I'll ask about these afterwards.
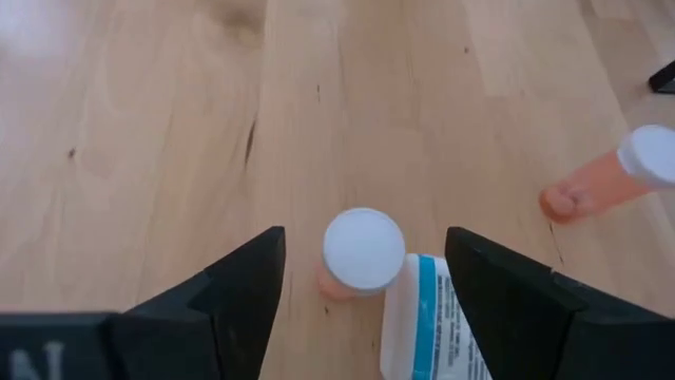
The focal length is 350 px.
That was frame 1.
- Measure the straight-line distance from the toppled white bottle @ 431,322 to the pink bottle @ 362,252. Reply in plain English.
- About 4.1 centimeters.
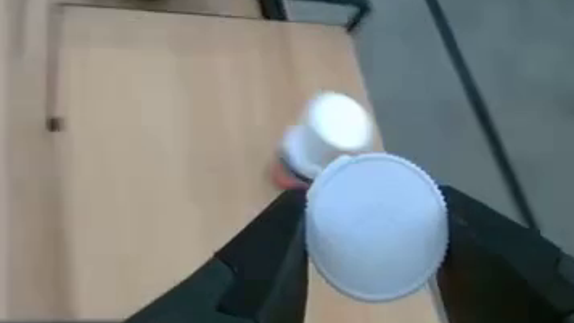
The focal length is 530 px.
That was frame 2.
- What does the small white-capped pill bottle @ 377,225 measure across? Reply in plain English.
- Probably around 2.6 centimeters.
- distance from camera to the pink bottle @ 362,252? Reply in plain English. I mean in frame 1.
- The depth is 10.5 centimeters.
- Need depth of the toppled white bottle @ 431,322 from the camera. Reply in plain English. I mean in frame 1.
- It's 12.1 centimeters away.
